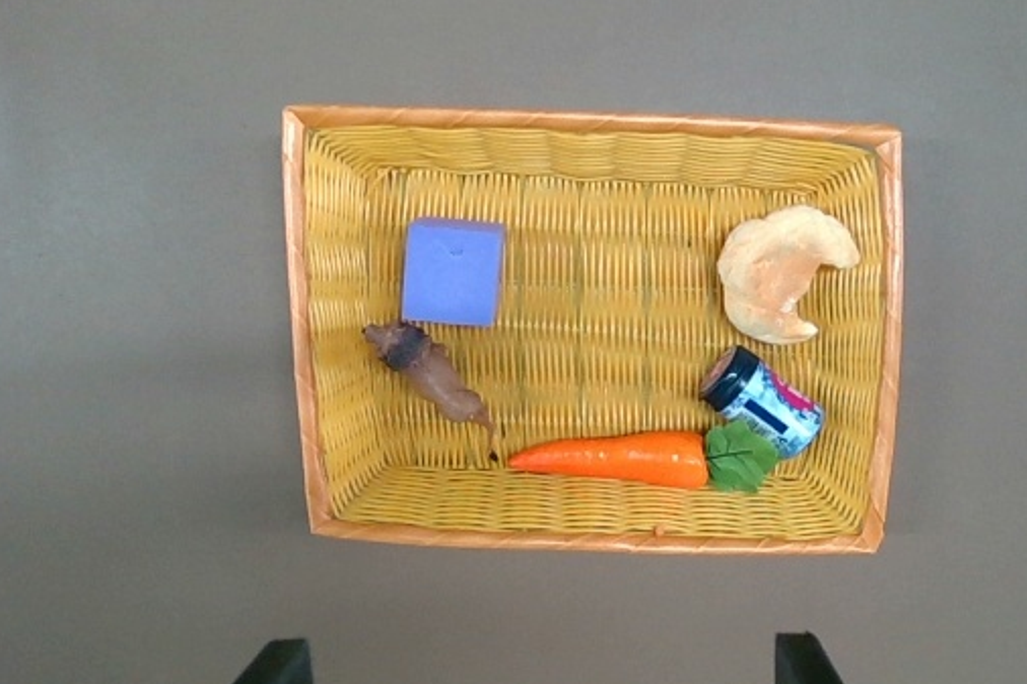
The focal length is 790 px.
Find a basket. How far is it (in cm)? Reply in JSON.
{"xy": [620, 210], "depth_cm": 55.0}
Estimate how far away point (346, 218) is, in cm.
53.1
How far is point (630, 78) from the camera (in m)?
0.543
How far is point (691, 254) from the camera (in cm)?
55.4
